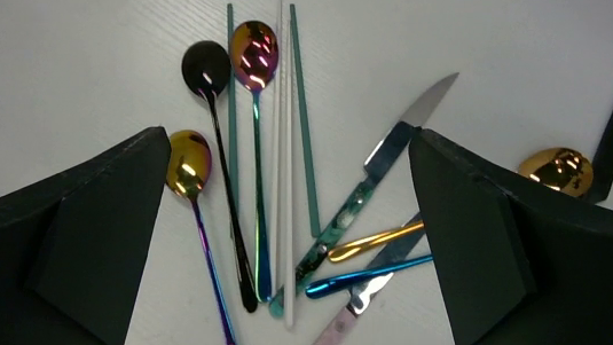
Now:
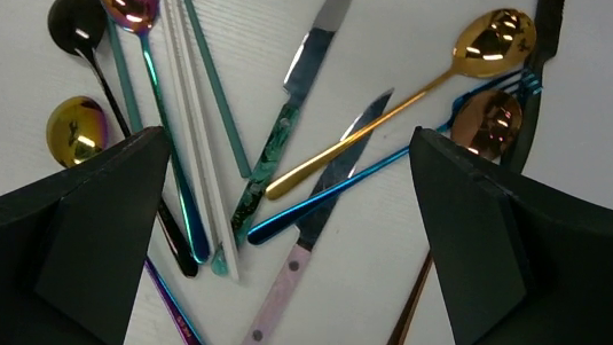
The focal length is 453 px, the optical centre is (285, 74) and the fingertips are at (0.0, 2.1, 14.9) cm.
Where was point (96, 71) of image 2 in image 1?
[212, 114]
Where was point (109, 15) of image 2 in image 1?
[233, 69]
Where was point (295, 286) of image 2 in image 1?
out of view
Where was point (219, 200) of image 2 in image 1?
[290, 249]
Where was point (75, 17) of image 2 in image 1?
[205, 64]
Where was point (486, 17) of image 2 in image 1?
[551, 152]
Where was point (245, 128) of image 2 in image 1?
[323, 194]
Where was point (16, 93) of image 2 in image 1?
[140, 113]
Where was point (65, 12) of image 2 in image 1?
[198, 57]
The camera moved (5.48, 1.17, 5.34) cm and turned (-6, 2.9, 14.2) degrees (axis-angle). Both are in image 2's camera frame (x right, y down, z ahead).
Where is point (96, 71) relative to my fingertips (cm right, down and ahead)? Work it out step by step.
In image 1: (212, 114)
Lens distortion: small
Without the rotation = (212, 114) rotated by (6, -2.9, -14.2) degrees = (195, 87)
Disparity in x = 195 - 96 = 99 px
Pixels from centre = 195 - 285 = -90 px
Depth = (focal length * move right - pixels from centre * move ahead) / disparity = (453 * 5.48 - (-90) * 5.34) / 99 = (2482.44 - (-480.6)) / 99 = 2963.04 / 99 = 29.9 cm
Right of the camera = (x - centre x) * depth / focal length = (96 - 285) * 29.9 / 453 = -12.5 cm
Down from the camera = (y - centre y) * depth / focal length = (71 - 74) * 29.9 / 453 = -0.2 cm
From the fingertips = (right, down, depth) - fingertips = (-12.5, -0.2, 29.9) - (0.0, 2.1, 14.9) = (-12.5, -2.3, 15.0) cm
Between the fingers? no
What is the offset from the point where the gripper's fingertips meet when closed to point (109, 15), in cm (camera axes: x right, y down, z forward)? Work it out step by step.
In image 1: (233, 69)
Lens distortion: small
Without the rotation = (233, 69) rotated by (6, -2.9, -14.2) degrees = (204, 38)
Disparity in x = 204 - 109 = 95 px
Pixels from centre = 204 - 285 = -81 px
Depth = (focal length * move right - pixels from centre * move ahead) / disparity = (453 * 5.48 - (-81) * 5.34) / 95 = (2482.44 - (-432.54)) / 95 = 2914.98 / 95 = 30.7 cm
Right of the camera = (x - centre x) * depth / focal length = (109 - 285) * 30.7 / 453 = -11.9 cm
Down from the camera = (y - centre y) * depth / focal length = (15 - 74) * 30.7 / 453 = -4.0 cm
From the fingertips = (right, down, depth) - fingertips = (-11.9, -4.0, 30.7) - (0.0, 2.1, 14.9) = (-11.9, -6.1, 15.8) cm
Between the fingers? no
